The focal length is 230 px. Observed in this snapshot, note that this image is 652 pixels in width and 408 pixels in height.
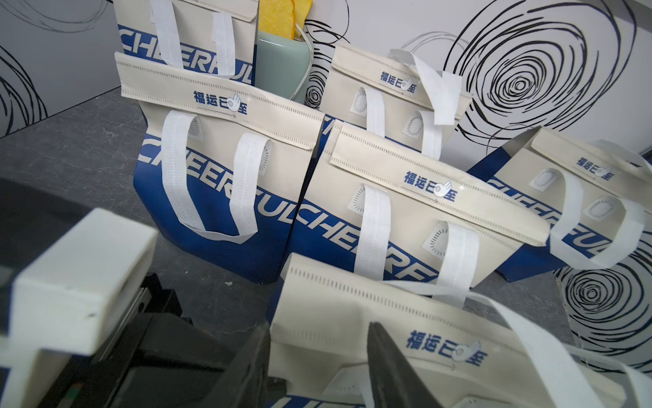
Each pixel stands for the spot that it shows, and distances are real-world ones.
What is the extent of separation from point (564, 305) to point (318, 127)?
66.2cm

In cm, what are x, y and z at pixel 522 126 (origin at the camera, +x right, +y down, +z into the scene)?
(48.7, -17.8, 57.9)

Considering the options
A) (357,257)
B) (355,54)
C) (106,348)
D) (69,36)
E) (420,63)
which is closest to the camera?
(106,348)

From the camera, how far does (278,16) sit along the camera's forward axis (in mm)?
490

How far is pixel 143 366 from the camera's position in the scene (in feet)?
0.339

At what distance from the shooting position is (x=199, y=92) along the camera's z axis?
0.683 feet

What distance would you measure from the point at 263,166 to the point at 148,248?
161 mm

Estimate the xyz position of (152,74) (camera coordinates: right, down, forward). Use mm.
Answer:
(-157, -109, 201)

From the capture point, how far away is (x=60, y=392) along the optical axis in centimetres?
9.2

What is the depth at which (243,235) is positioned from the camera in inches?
8.84

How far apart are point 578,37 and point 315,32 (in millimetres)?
551

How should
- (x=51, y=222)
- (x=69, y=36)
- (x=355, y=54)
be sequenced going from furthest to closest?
1. (x=69, y=36)
2. (x=355, y=54)
3. (x=51, y=222)

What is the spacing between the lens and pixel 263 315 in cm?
33.9

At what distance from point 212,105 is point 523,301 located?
0.645 meters

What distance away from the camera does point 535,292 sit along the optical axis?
509 millimetres

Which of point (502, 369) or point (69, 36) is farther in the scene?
point (69, 36)

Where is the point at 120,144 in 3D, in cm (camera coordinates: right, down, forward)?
(-40.4, -10.8, 43.3)

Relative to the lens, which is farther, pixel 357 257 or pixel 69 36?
pixel 69 36

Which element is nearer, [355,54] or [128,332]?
[128,332]

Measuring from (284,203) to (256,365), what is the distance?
177 mm

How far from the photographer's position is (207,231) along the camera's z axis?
23.4 cm

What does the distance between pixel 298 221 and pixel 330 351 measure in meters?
0.159

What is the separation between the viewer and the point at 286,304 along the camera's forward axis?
0.354 feet
